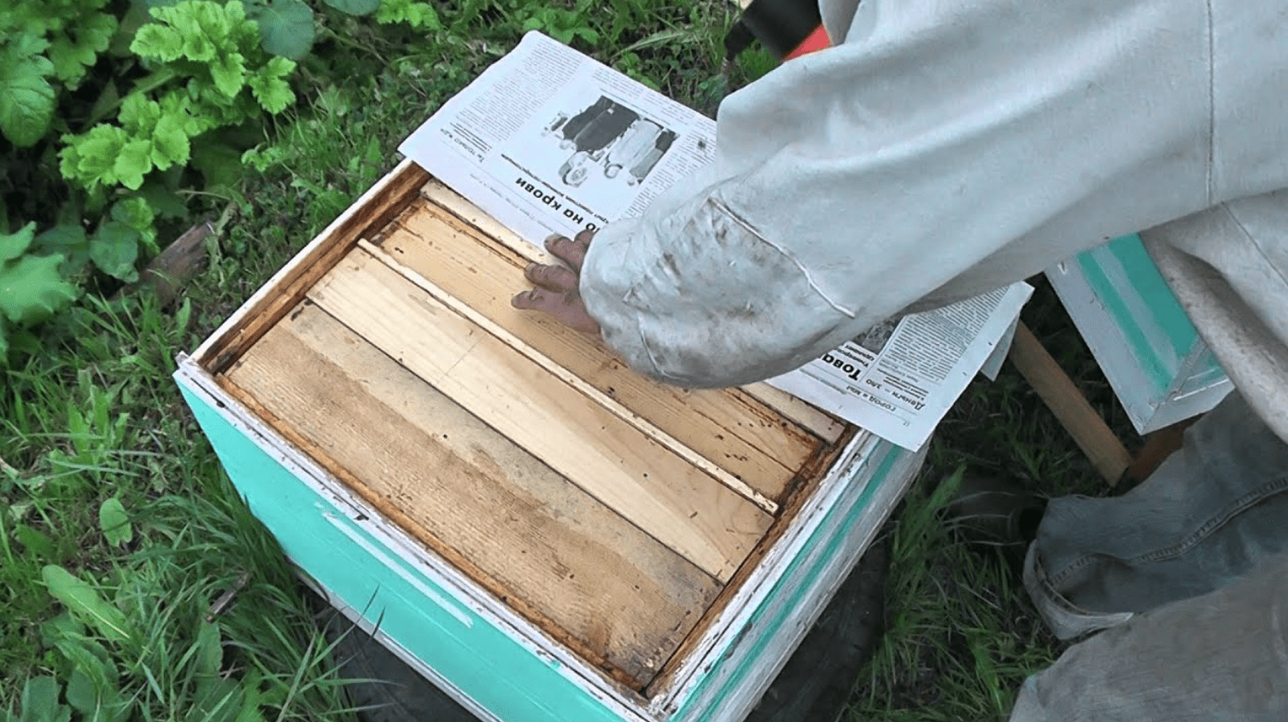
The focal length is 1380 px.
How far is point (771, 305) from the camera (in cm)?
94.6
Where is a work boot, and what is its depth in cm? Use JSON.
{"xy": [994, 512], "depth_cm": 160.9}
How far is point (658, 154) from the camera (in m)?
1.408
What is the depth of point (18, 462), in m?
1.612
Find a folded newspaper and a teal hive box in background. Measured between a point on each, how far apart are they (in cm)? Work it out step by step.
Folded newspaper: at (625, 161), depth ≈ 140.6 cm
Teal hive box in background: at (1138, 334), depth ≈ 139.1 cm
Offset across the image ≈ 54.7 cm
Depth offset = 140.6 - 139.1 = 1.5 cm
Straight-line distance = sqrt(offset across the image^2 + depth offset^2) = sqrt(54.7^2 + 1.5^2) = 54.7 cm
